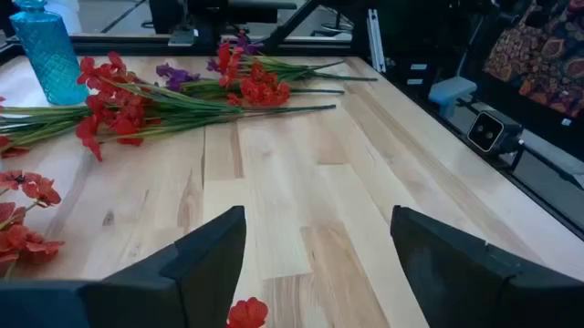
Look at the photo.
What distance separates pixel (427, 288) from the camera? Roughly is fine. Answer: roughly 84mm
What distance is pixel (306, 87) from the camera at? Roughly is fine. Answer: roughly 550mm
what is distance of pixel (525, 35) to the camera
Roughly is fine. Answer: roughly 1968mm
How far from pixel (427, 288) is pixel (375, 50)? Roughly is fine. Answer: roughly 682mm
What is the distance between the camera and pixel (400, 204)? Roughly is fine. Answer: roughly 316mm
Find which of pixel (546, 179) and pixel (375, 50) lies farther from the camera. Answer: pixel (375, 50)
How far into the scene is pixel (32, 302), counting from the camera? Roughly is fine. Answer: roughly 35mm
